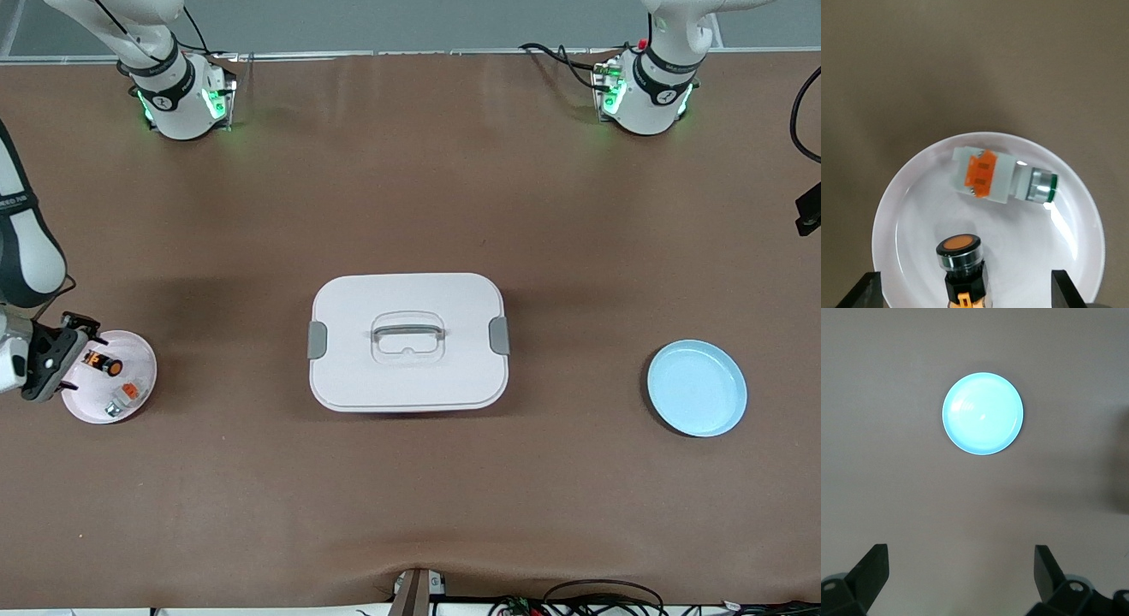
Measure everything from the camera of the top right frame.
Q: how far forward must the claw go to be level with the orange switch located at (964, 278)
Report lengths in centimeters.
A: 4.6
Q: how far forward must the claw go to be level with the small white plate located at (906, 214)
Report lengths in centimeters.
A: 8.5
Q: gripper axis vs the small white plate located at (906, 214): inside 2.7 centimetres?
A: No.
Q: Give the horizontal offset in the image from the fingertips to the orange switch located at (964, 278). Report lengths in centimeters.
A: left by 0.5
Q: If I want the jaws centered on the orange switch located at (964, 278) vertically in the wrist view, how far up or down do I go? Report lengths in centimeters.
A: down by 2.5
